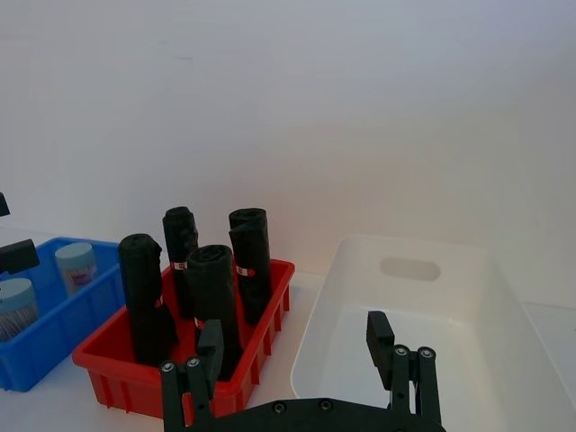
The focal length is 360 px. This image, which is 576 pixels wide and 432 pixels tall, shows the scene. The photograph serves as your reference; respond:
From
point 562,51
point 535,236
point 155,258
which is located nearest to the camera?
point 155,258

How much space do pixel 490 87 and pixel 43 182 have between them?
2.663 feet

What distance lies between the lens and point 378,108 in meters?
0.487

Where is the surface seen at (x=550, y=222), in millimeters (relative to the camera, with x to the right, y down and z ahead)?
(359, 9, 478)

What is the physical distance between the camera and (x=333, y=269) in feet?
1.412

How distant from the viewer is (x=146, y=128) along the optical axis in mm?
606

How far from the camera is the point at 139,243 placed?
36.7 cm

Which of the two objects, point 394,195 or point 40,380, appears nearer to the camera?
point 40,380

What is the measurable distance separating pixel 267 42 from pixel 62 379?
50.1 cm

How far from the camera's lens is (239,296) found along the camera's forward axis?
0.476 meters

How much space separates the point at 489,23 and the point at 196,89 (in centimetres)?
40.6

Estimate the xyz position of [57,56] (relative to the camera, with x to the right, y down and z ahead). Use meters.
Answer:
(-0.393, -0.274, 0.600)

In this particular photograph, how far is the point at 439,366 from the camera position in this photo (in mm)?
411

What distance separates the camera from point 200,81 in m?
0.548

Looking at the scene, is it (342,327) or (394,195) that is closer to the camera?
(342,327)

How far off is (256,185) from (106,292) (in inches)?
10.71

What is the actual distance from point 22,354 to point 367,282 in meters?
0.422

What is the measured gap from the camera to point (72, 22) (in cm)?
57.1

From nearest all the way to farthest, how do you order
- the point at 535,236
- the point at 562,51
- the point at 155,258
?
1. the point at 155,258
2. the point at 562,51
3. the point at 535,236

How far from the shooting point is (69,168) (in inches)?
27.06

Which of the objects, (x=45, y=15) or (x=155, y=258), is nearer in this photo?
(x=155, y=258)

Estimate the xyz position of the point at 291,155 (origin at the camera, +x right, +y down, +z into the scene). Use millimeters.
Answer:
(7, -95, 550)

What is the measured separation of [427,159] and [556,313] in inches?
11.53
